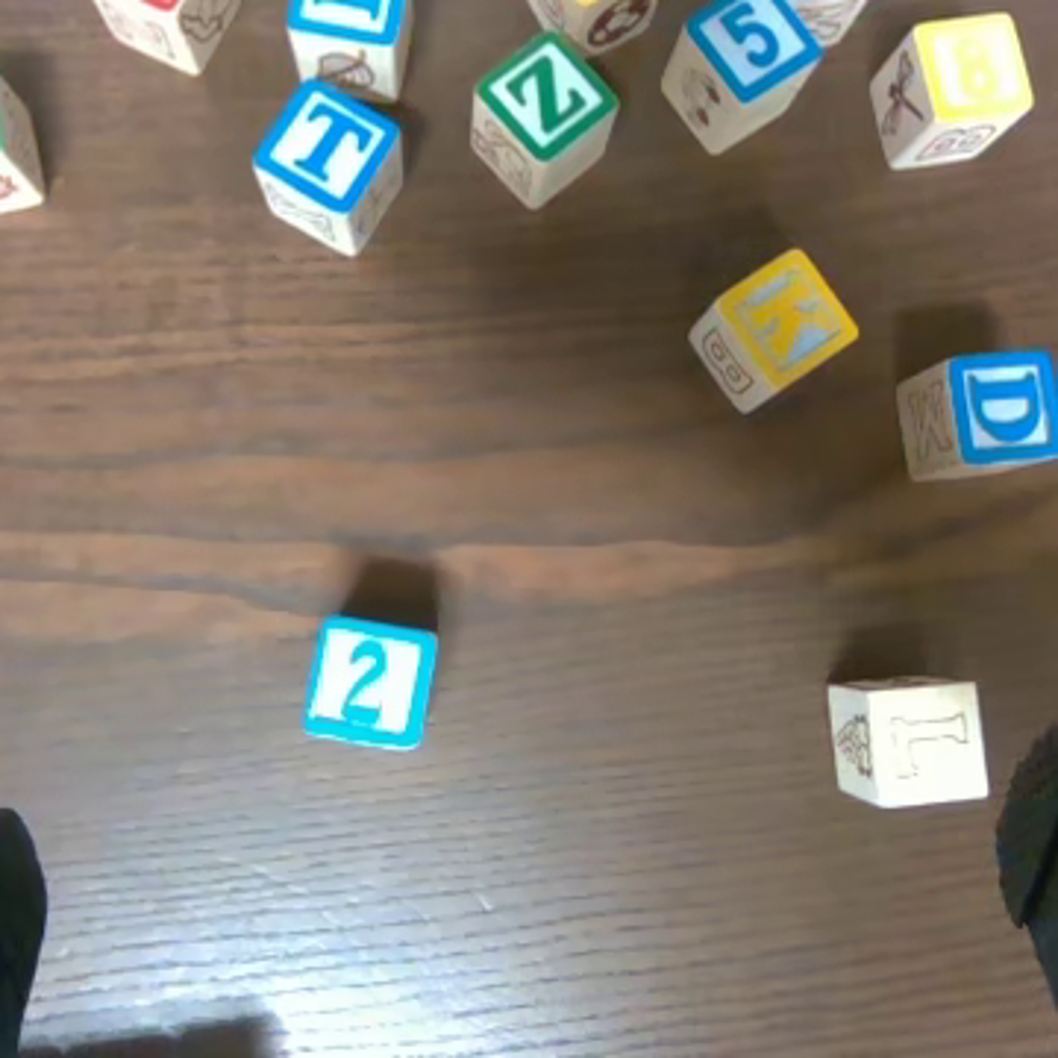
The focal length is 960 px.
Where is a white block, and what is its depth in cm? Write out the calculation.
Position in the image: (909, 745)
Endpoints: (834, 748), (983, 734)
Size in pixels = √((983 - 834)² + (748 - 734)²) = 150 px
Physical size ≈ 3.9 cm
Distance from the camera = focal length · physical size / size in pixels = 960 · 3.9 / 150 = 25.0 cm
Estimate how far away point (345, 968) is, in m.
0.26
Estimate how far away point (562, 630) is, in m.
0.28
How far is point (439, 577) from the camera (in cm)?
27.7
